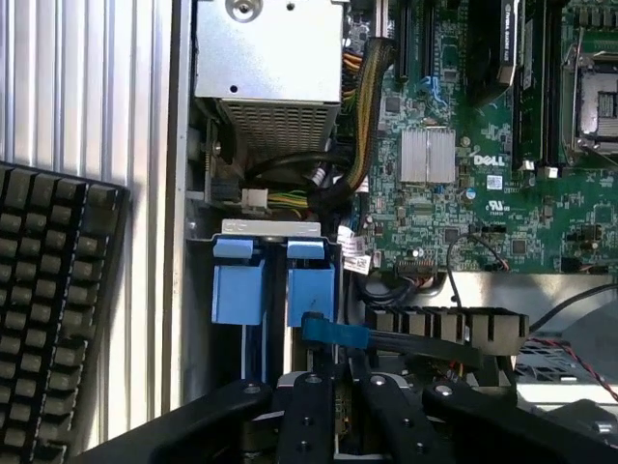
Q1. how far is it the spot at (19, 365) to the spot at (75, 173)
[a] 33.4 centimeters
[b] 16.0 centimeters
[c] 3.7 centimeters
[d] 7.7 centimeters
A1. [b]

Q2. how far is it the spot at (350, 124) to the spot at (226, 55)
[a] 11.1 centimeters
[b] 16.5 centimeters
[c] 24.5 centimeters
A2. [b]

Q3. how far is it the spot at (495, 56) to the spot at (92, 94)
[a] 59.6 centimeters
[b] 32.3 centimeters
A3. [b]

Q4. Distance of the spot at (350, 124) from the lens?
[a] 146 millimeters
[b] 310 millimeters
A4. [b]

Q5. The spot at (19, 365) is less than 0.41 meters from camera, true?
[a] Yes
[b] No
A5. [a]

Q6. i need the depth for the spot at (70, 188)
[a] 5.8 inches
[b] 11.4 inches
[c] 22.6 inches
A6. [b]

